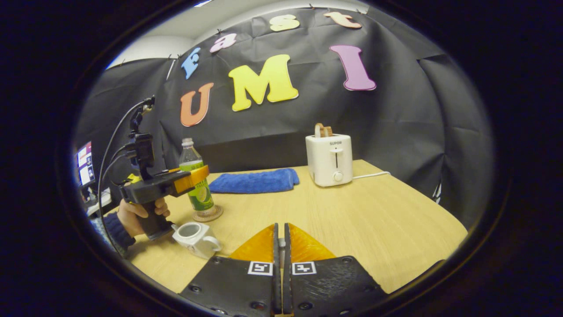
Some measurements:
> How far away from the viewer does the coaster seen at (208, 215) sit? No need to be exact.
30 centimeters.
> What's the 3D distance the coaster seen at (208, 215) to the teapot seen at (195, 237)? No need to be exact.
17 centimeters.
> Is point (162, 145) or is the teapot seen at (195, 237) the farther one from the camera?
Point (162, 145).
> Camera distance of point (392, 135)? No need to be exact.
46 centimeters.
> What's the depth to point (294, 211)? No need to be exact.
31 centimeters.
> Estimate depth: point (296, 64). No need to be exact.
52 centimeters.
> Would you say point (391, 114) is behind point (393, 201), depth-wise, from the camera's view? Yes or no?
Yes.
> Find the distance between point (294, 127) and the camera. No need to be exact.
60 centimeters.
